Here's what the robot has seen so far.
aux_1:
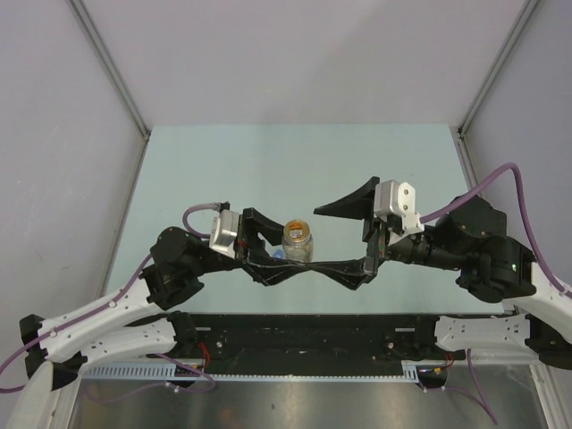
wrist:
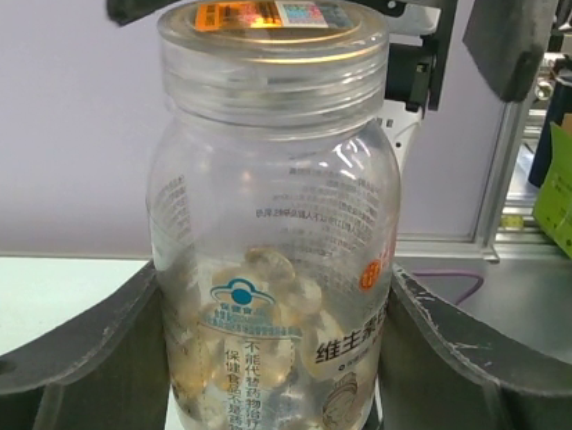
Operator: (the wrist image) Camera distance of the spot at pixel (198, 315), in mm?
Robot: about 108 millimeters
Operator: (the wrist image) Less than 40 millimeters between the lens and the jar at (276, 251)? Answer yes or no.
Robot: no
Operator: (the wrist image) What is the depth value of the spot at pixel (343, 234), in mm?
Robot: about 101 millimeters
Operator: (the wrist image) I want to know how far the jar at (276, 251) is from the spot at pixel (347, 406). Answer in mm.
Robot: about 48 millimeters
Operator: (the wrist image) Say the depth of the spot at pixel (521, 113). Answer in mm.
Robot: about 759 millimeters
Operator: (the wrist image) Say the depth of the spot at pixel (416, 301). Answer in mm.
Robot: about 107 millimeters
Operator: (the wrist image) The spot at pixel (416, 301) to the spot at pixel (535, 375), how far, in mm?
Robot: about 37 millimeters
